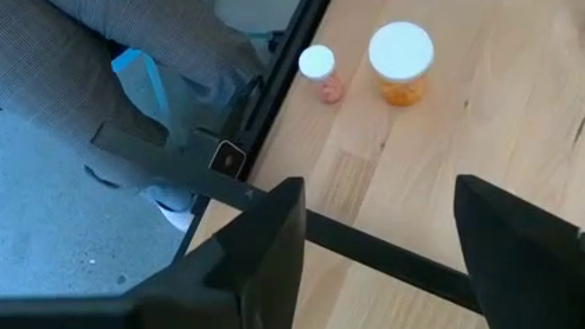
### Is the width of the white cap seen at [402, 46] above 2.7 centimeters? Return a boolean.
true

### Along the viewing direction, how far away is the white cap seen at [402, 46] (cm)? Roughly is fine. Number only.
32

